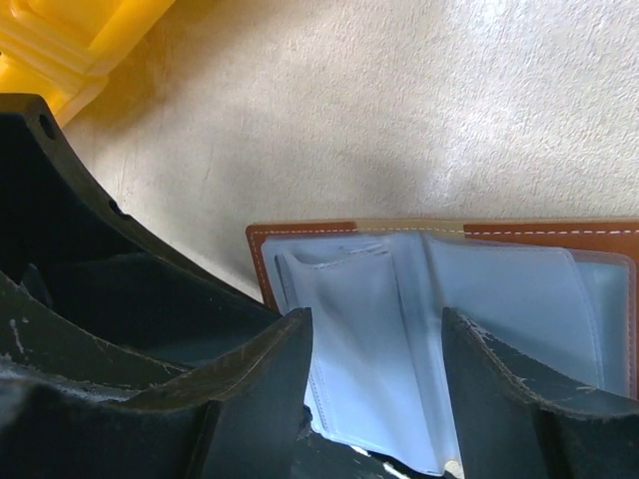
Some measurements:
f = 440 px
### From the camera's point of view, which way should the gripper move to reach the wallet at (575, 288), right or left?
Right

### If each half of the frame held a separate inventory, which half's inventory, right or left, would be missing the wallet at (575, 288)?
Left

